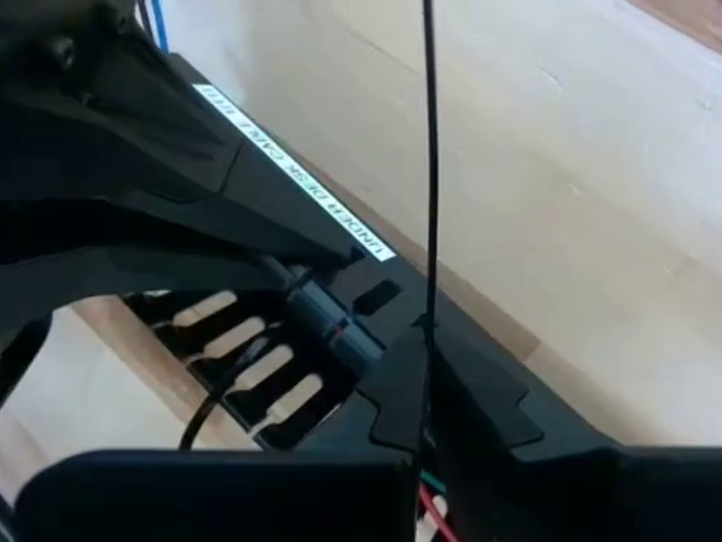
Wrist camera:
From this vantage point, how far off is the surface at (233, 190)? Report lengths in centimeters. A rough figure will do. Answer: ~11cm
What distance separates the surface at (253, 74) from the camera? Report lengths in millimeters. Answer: ~178mm
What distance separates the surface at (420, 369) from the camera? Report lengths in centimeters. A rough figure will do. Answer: ~8cm
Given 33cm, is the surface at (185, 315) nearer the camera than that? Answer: yep
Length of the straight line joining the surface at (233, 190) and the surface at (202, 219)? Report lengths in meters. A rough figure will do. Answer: ~0.01m
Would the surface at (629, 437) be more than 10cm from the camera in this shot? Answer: yep
